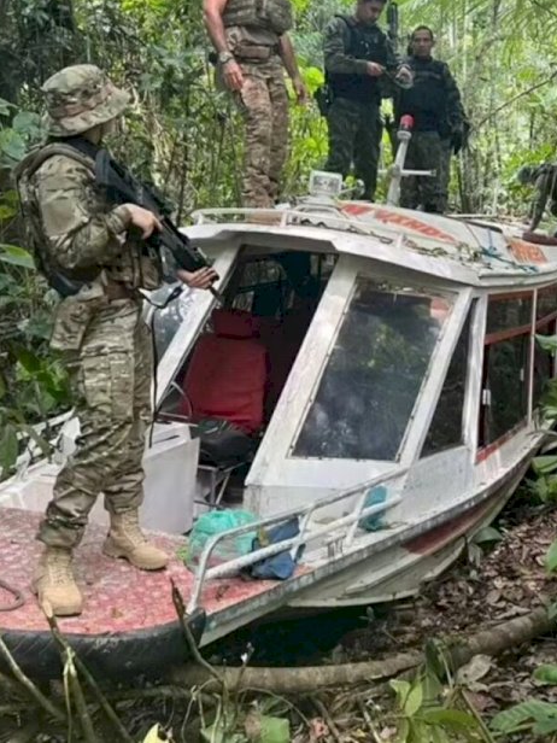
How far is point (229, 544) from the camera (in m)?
3.791
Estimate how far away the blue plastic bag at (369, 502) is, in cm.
415.2
